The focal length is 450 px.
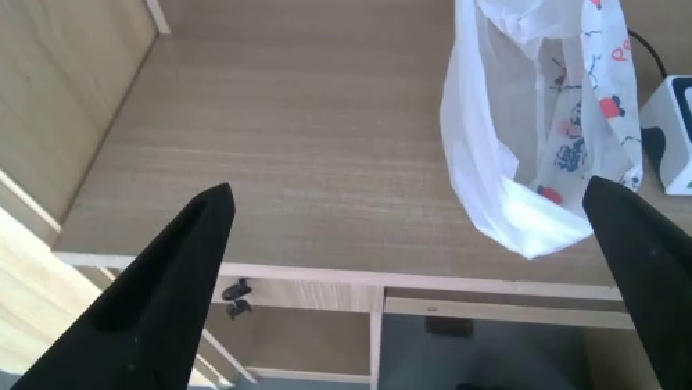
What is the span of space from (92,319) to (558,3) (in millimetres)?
591

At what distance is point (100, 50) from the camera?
52.0 cm

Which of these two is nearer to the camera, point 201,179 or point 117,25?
point 201,179

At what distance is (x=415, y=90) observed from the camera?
56.2 centimetres

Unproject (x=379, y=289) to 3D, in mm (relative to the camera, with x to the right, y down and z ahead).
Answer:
(36, 102, 494)

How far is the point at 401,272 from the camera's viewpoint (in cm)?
42.1

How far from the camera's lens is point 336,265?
0.427m

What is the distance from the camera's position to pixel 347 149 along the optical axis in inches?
20.11

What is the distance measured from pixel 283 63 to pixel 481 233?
0.330 m

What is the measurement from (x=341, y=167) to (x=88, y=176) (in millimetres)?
267

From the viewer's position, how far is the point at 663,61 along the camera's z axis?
1.923 ft

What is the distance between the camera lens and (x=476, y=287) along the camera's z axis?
1.402 feet

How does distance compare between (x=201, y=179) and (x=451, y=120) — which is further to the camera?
(x=201, y=179)

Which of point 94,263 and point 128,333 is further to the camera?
point 94,263

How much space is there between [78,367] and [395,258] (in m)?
0.370

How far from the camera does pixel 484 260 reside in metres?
0.427

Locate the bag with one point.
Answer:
[547, 110]

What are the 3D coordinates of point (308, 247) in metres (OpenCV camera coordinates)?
(-0.035, 0.051, 0.439)
